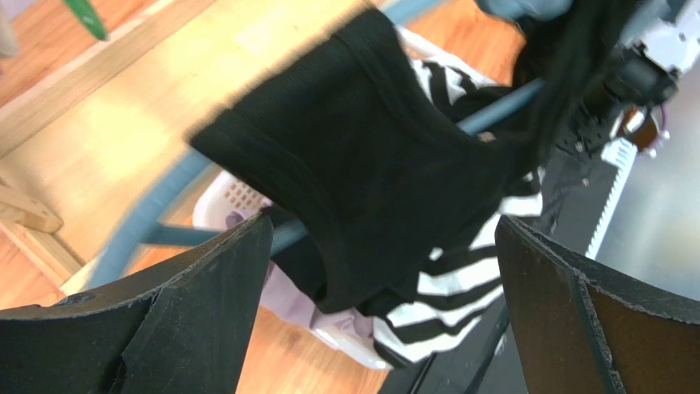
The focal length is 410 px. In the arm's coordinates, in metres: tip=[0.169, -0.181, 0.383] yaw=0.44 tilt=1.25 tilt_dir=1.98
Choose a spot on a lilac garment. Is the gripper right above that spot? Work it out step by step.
Lilac garment: at (284, 301)
Going straight down, the gripper lands at: (358, 300)
Error right in the picture: about -0.070 m
Error up in the picture: about -0.011 m
Picture right, in the arm's axes = (cos(yaw), sin(yaw)) = (cos(0.44), sin(0.44)) = (0.905, 0.426)
Picture up, in the arm's axes = (-sin(yaw), cos(yaw)) = (-0.426, 0.905)
Move = error right * picture right + error up * picture up = -0.070 * (0.905, 0.426) + (-0.011) * (-0.426, 0.905) = (-0.059, -0.040) m
Target = tip + move = (0.169, -0.181) + (-0.059, -0.040) = (0.110, -0.221) m
Distance to move = sqrt((-0.059)^2 + (-0.040)^2) = 0.071 m
Lined up (within 0.02 m)? 0.071 >= 0.02, so no
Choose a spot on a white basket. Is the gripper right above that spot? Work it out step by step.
White basket: at (228, 196)
Going straight down, the gripper lands at: (358, 300)
Error right in the picture: about -0.145 m
Error up in the picture: about 0.098 m
Picture right, in the arm's axes = (cos(yaw), sin(yaw)) = (cos(0.44), sin(0.44)) = (0.905, 0.426)
Picture up, in the arm's axes = (-sin(yaw), cos(yaw)) = (-0.426, 0.905)
Move = error right * picture right + error up * picture up = -0.145 * (0.905, 0.426) + 0.098 * (-0.426, 0.905) = (-0.173, 0.027) m
Target = tip + move = (0.169, -0.181) + (-0.173, 0.027) = (-0.004, -0.154) m
Distance to move = sqrt((-0.173)^2 + 0.027^2) = 0.175 m
Lined up (within 0.02 m)? 0.175 >= 0.02, so no
